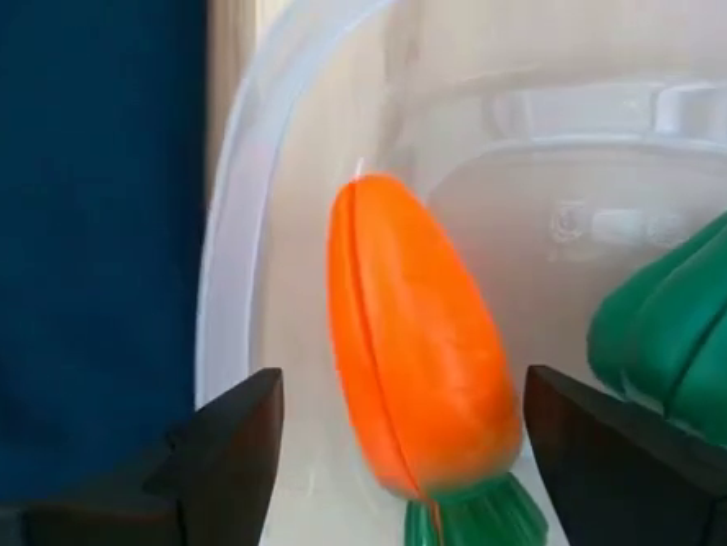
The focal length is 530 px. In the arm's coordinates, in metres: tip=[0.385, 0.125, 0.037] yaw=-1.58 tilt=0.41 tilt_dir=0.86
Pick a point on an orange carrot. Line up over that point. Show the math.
Orange carrot: pixel (416, 343)
Where the gripper would land: (402, 387)
Offset right in the picture ≈ 0.004 m
Offset up in the picture ≈ 0.011 m
Picture right, in the arm's axes = (cos(yaw), sin(yaw)) = (cos(-1.58), sin(-1.58)) = (-0.009, -1.000)
Picture up, in the arm's axes = (-sin(yaw), cos(yaw)) = (1.000, -0.009)
Move = offset right · picture right + offset up · picture up = 0.004 · (-0.009, -1.000) + 0.011 · (1.000, -0.009) = (0.011, -0.004) m
Target = tip + move = (0.385, 0.125) + (0.011, -0.004) = (0.396, 0.121) m
Distance to move = √(0.011² + (-0.004)²) = 0.012 m
Already lined up (within 0.02 m)? 0.012 < 0.02, so yes
